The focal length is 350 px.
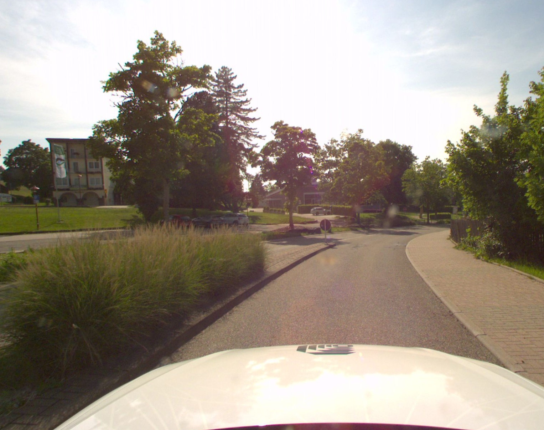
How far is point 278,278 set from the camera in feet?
28.0

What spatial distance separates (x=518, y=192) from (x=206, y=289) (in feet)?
28.7

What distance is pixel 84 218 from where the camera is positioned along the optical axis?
37466mm

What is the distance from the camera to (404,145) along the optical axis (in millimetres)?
70287

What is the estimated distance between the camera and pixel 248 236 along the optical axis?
28.9 feet

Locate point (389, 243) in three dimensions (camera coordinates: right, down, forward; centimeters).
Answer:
(677, 162, 1891)

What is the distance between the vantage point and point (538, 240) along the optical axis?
379 inches

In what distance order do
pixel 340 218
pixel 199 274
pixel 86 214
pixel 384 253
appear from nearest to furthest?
1. pixel 199 274
2. pixel 384 253
3. pixel 86 214
4. pixel 340 218

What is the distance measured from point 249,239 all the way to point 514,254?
24.5 feet

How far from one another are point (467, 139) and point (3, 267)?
513 inches

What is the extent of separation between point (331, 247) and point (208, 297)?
11.5 meters

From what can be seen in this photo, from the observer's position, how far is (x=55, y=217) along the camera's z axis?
3604 centimetres

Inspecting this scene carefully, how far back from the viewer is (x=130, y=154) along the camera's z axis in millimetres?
14807

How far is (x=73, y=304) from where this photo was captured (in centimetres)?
359

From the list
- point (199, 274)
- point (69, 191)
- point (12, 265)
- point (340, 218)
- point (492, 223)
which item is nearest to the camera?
point (199, 274)

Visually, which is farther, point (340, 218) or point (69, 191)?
point (69, 191)

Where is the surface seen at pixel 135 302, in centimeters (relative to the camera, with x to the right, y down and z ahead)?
(-136, 88, 378)

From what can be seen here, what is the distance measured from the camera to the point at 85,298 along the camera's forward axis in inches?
143

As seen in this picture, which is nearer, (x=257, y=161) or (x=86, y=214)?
(x=257, y=161)

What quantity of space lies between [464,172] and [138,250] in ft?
33.5

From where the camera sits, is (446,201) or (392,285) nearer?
(392,285)

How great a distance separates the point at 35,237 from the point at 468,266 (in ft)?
90.6

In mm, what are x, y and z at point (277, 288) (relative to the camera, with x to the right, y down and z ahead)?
(157, 1517, 7282)
